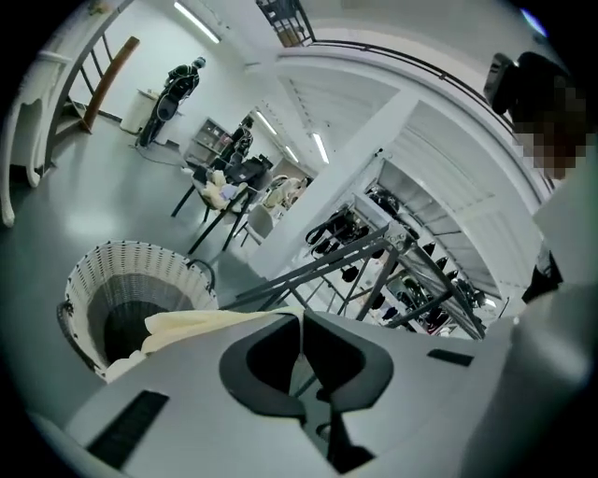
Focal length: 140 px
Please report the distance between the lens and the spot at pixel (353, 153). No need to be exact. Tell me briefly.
Relative to the camera, the spot at pixel (353, 153) sits at a depth of 100 cm.
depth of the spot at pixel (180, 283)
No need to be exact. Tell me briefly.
The range from the camera to the spot at pixel (180, 283) is 40 cm.
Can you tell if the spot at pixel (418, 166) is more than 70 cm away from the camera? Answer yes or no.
Yes
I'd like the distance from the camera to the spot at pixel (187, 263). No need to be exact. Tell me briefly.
The distance from the camera to the spot at pixel (187, 263) is 39 cm.
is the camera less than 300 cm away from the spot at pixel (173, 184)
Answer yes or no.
Yes
